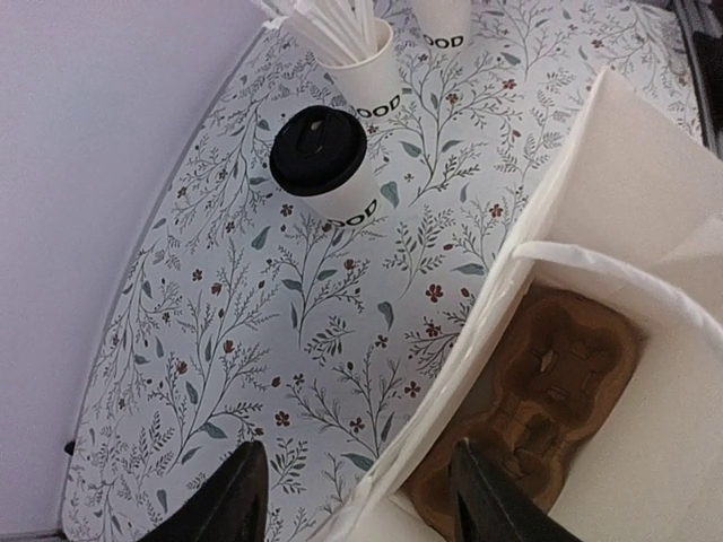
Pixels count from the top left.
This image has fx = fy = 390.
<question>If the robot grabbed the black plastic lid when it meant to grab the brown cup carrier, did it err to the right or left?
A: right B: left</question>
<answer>B</answer>
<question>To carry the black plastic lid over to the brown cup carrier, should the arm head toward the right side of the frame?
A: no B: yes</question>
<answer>B</answer>
